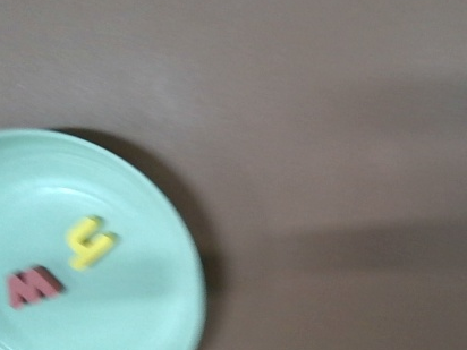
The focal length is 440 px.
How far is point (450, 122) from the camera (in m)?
0.268
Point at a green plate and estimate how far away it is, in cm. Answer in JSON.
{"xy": [150, 279], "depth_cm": 29.5}
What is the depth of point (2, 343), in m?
0.310
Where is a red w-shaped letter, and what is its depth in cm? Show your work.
Location: (35, 286)
Edge pixels: (8, 292), (56, 278)
Size in pixels = √((56 - 8)² + (292 - 278)²) = 50 px
Actual size ≈ 3.4 cm
Depth = focal length · actual size / size in pixels = 440 · 3.4 / 50 = 29.9 cm
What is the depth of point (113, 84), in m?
0.269
